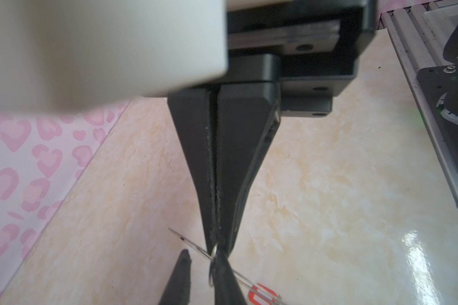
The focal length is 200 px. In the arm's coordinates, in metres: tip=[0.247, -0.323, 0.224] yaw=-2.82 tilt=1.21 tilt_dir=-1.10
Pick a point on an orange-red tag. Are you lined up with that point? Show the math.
Orange-red tag: at (255, 299)
Where the gripper would land if lowered vertically: (263, 296)
Error right in the image: about -0.010 m
Error up in the image: about -0.003 m
Image right, in the arm's axes = (cos(yaw), sin(yaw)) = (cos(-2.82), sin(-2.82)) = (-0.949, -0.316)
Image up, in the arm's axes = (-sin(yaw), cos(yaw)) = (0.316, -0.949)
Move = error right * image right + error up * image up = -0.010 * (-0.949, -0.316) + (-0.003) * (0.316, -0.949) = (0.009, 0.006) m
Target = tip + move = (0.247, -0.323) + (0.009, 0.006) = (0.256, -0.317) m
Distance to move = sqrt(0.009^2 + 0.006^2) = 0.011 m
Lined up (within 0.02 m)? 0.011 < 0.02, so yes
